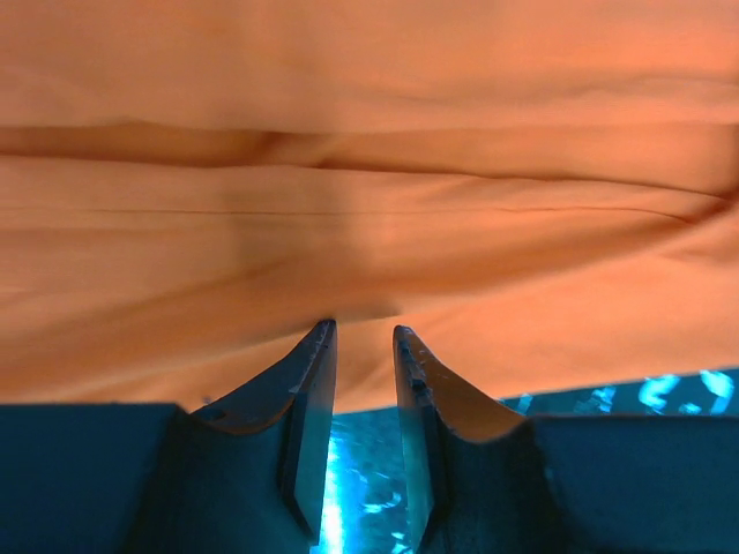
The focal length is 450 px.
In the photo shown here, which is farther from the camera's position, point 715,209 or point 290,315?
point 715,209

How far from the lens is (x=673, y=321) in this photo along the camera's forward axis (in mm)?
212

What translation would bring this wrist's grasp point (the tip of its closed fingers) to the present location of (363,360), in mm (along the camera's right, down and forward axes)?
(-1, 10, 17)

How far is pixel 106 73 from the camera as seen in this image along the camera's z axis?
11.2 cm

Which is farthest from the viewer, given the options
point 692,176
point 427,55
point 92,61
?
point 692,176

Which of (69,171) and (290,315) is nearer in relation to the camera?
(69,171)

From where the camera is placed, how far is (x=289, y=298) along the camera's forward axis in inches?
5.95

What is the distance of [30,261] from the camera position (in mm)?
127

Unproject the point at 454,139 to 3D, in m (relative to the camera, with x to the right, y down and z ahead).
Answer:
(0.027, -0.047, 0.147)

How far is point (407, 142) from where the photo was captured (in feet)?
0.469

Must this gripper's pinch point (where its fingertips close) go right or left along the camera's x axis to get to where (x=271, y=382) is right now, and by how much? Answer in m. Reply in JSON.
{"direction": "left", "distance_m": 0.019}

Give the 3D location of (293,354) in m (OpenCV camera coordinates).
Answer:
(-0.020, 0.019, 0.115)

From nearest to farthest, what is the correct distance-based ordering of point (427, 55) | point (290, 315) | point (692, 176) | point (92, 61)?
1. point (92, 61)
2. point (427, 55)
3. point (290, 315)
4. point (692, 176)

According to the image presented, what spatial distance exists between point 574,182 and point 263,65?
11.4cm

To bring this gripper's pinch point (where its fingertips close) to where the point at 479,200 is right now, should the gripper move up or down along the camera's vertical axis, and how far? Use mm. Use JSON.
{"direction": "up", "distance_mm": 47}

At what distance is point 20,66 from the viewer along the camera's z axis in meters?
0.107

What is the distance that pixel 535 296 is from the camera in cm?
18.2

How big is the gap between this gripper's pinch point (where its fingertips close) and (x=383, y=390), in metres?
0.035

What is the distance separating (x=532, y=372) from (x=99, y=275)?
0.557ft

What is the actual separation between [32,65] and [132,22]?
0.084ft

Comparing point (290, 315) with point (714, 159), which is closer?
point (290, 315)

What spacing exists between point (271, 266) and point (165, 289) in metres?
0.033

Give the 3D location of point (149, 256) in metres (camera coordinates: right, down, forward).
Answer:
(-0.067, -0.007, 0.135)

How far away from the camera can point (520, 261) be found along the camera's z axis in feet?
0.554

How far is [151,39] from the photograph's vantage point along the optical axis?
0.111 metres

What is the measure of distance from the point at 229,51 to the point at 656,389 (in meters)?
0.250

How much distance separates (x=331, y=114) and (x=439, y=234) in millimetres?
54
